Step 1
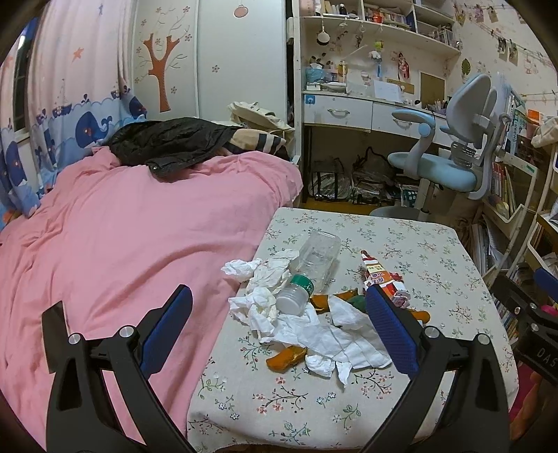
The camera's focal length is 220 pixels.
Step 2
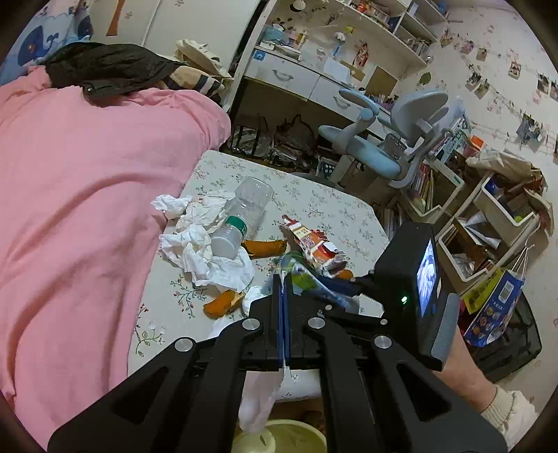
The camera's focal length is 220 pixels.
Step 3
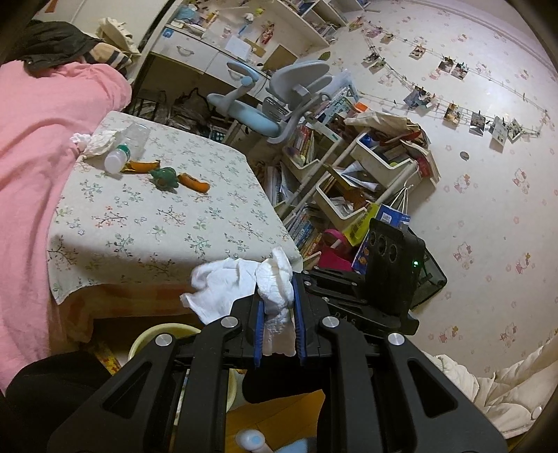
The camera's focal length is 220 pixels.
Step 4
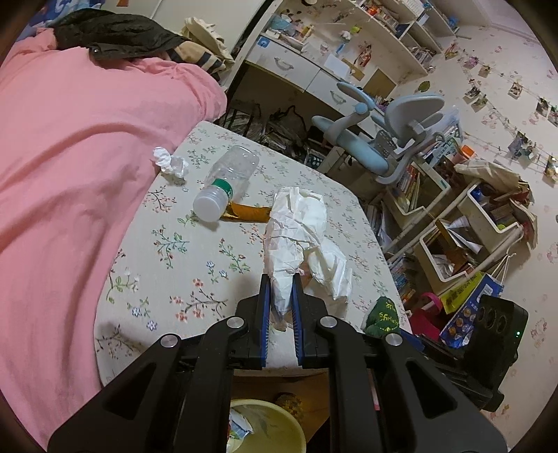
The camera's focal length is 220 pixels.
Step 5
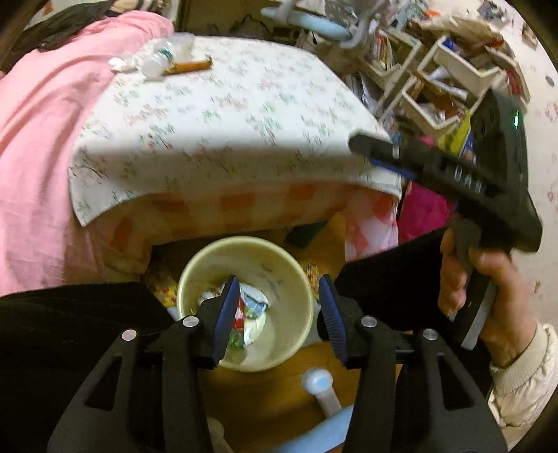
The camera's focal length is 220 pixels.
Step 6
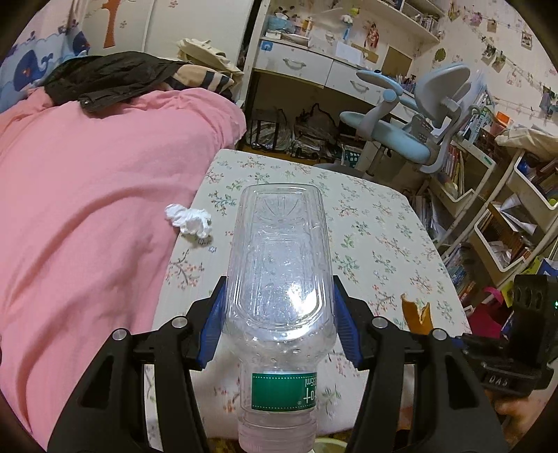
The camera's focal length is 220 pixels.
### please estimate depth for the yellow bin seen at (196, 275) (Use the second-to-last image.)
13.0 inches

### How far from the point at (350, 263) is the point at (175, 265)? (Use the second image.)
12.0 inches

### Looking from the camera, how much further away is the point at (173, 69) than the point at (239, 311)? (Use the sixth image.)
16.4 inches

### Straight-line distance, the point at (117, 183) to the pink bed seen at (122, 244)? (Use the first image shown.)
13.2 inches

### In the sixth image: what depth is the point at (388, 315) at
9.6 inches

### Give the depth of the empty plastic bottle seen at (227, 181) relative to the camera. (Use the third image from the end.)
10.7 inches

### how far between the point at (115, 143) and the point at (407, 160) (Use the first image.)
54.9 inches

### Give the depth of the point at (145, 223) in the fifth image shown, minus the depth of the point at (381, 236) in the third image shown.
5.6 inches

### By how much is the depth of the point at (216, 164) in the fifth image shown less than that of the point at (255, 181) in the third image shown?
15.8 inches

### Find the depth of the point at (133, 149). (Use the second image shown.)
11.1 inches

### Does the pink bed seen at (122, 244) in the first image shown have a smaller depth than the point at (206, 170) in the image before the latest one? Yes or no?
no

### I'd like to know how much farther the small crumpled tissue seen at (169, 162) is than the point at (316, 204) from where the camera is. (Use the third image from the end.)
5.3 inches

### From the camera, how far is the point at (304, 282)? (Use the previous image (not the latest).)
13.6 inches

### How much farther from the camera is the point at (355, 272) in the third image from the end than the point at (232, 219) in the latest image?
2.6 inches

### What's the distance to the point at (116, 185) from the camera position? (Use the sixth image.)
8.1 inches

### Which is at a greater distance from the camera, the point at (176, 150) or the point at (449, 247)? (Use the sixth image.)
the point at (449, 247)

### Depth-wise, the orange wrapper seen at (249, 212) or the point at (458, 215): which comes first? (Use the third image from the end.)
the orange wrapper seen at (249, 212)

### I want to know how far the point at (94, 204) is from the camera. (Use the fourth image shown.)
6.0 inches

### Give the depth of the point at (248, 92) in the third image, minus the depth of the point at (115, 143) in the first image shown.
17.6 inches

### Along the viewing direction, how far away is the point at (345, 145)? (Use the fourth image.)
31.0 inches

